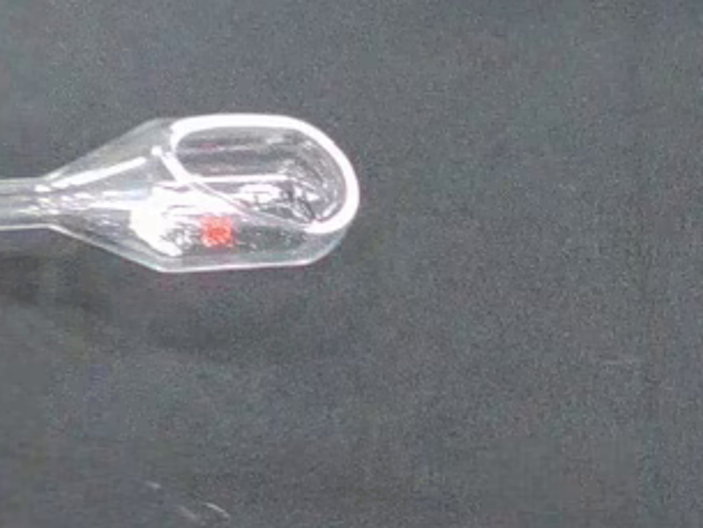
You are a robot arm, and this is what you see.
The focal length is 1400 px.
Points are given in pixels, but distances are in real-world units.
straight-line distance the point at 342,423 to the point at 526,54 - 12.7 cm.
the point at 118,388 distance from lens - 31.7 cm.
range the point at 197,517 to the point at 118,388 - 3.6 cm.
